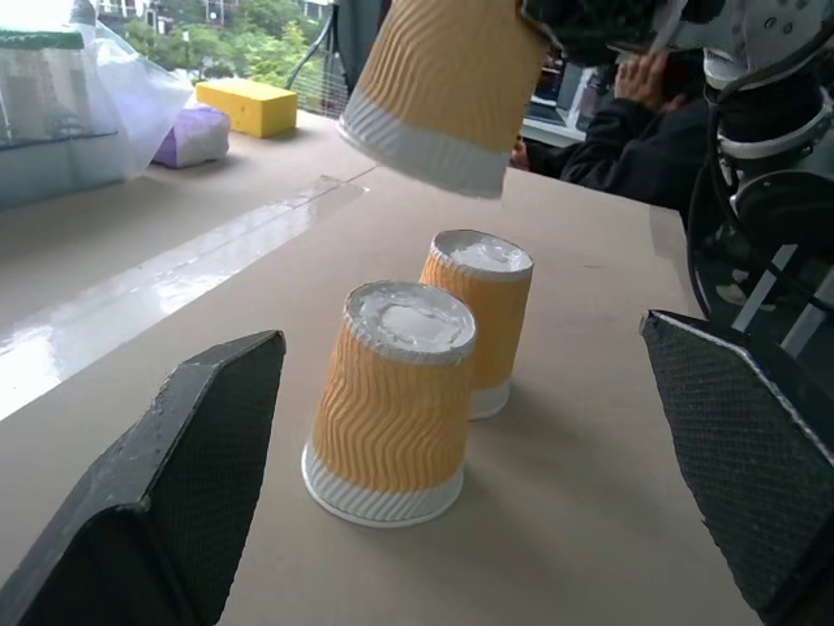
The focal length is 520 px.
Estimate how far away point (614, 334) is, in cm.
38.4
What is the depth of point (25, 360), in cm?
24.8
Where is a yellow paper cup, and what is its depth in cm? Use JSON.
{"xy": [383, 453], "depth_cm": 20.1}
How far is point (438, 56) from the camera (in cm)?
18.9
